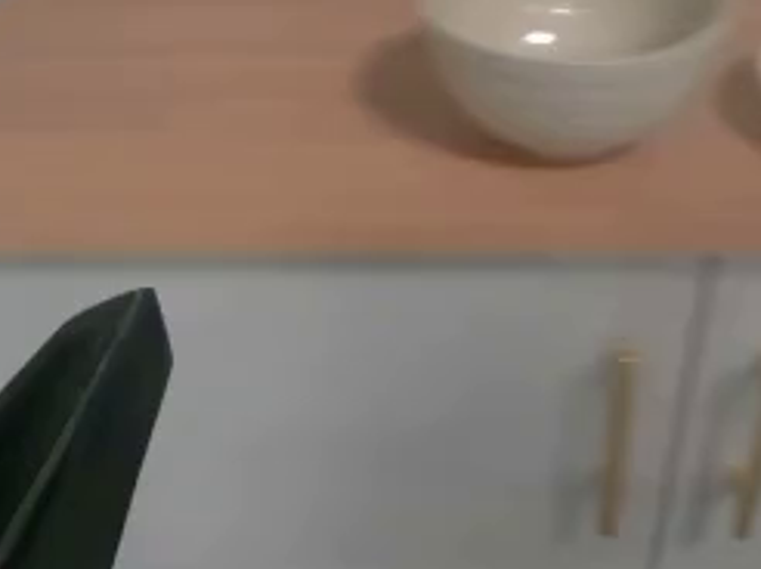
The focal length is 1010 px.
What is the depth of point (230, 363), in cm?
49.1
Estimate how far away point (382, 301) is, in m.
0.461
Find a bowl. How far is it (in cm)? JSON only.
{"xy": [570, 13], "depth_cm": 48.9}
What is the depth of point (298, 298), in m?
0.462
